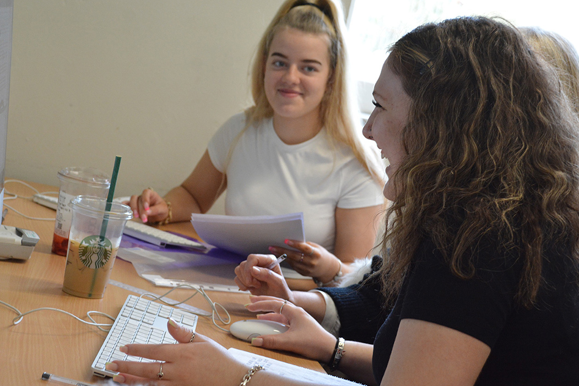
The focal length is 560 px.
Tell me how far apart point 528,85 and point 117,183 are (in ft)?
5.52

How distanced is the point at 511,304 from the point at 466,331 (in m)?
0.09

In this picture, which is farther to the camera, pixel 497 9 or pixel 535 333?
pixel 497 9

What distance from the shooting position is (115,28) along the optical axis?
204 cm

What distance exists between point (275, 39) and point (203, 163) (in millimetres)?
501

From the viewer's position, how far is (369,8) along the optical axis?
90.0 inches

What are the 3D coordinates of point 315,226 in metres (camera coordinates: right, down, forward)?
(0.08, 0.10, 1.71)

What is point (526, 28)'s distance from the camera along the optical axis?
4.12 ft

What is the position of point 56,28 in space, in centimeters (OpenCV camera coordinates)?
(-83, -58, 202)

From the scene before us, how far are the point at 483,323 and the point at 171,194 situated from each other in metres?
1.37

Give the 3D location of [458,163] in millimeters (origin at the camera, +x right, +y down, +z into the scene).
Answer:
(229, -40, 766)

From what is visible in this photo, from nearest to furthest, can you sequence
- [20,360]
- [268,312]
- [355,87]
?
1. [20,360]
2. [268,312]
3. [355,87]

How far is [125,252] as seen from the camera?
1303 millimetres

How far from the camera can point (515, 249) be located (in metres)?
0.69

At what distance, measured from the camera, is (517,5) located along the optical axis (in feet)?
7.46

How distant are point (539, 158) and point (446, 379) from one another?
334mm

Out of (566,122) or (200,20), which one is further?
(200,20)

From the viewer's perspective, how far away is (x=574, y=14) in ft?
7.49

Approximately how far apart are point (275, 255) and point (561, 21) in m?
1.69

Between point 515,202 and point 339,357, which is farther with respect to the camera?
point 339,357

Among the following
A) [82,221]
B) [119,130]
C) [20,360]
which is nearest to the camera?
[20,360]

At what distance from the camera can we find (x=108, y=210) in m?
0.97

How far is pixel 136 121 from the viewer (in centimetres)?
212
